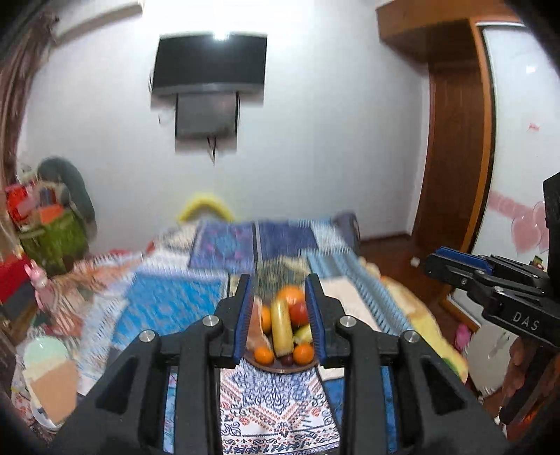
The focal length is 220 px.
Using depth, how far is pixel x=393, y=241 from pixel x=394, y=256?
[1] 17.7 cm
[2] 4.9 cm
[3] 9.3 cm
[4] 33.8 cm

4

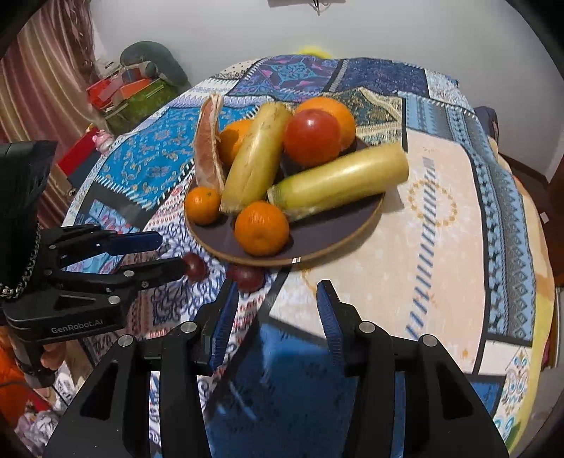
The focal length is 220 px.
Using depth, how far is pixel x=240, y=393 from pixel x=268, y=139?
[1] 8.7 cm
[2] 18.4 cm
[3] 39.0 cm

2

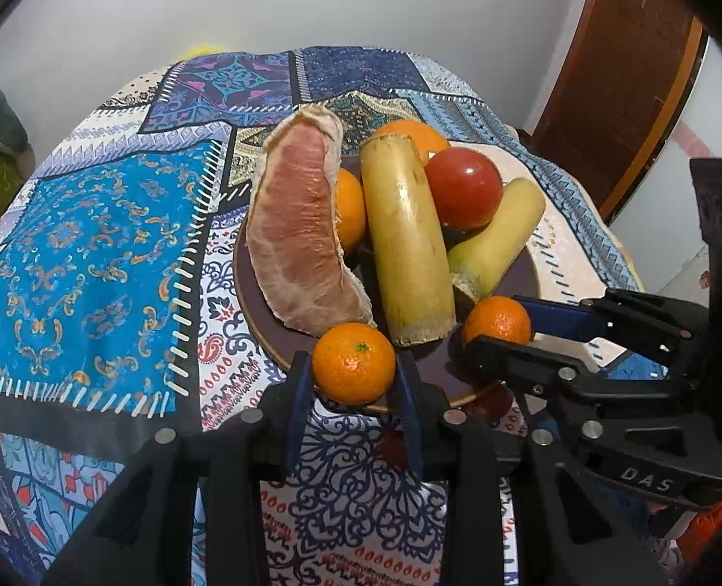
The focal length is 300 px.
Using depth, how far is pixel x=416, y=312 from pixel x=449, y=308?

1.6 cm

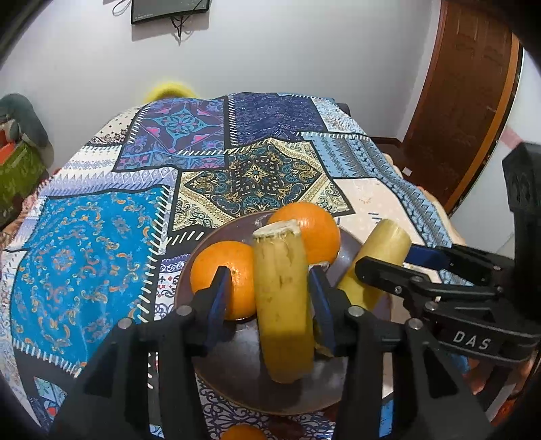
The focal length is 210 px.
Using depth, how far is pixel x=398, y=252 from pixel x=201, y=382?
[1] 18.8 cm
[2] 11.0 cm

1

